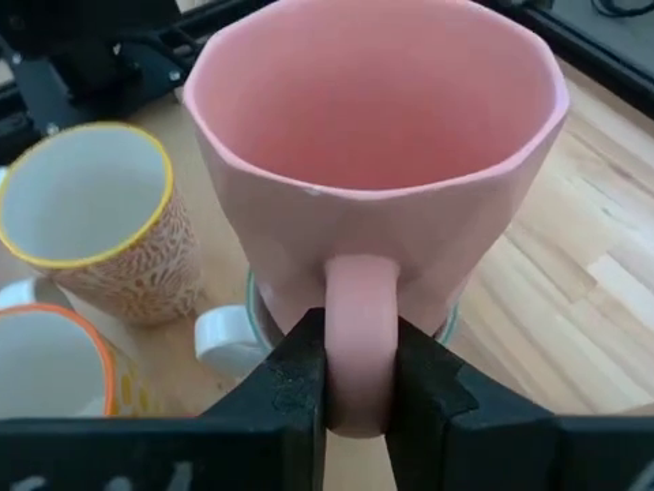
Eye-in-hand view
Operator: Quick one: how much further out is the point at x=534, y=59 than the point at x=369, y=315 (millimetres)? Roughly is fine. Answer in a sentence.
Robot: The camera's distance to the point at x=534, y=59 is greater than its distance to the point at x=369, y=315 by 28 millimetres.
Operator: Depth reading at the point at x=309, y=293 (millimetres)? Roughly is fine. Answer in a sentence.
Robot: Judging by eye, the point at x=309, y=293 is 105 millimetres from the camera.
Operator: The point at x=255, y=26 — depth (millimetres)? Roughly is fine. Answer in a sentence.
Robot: The photo places the point at x=255, y=26 at a depth of 119 millimetres.
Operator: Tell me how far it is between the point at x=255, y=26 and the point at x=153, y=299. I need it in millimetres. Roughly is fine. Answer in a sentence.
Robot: distance from the point at x=255, y=26 to the point at x=153, y=299 is roughly 170 millimetres
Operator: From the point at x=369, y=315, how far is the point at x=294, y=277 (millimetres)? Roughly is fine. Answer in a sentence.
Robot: The distance separating the point at x=369, y=315 and the point at x=294, y=277 is roughly 25 millimetres.
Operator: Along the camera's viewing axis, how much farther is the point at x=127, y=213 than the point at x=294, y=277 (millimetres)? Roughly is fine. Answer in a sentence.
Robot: The distance from the camera to the point at x=127, y=213 exceeds that to the point at x=294, y=277 by 106 millimetres.
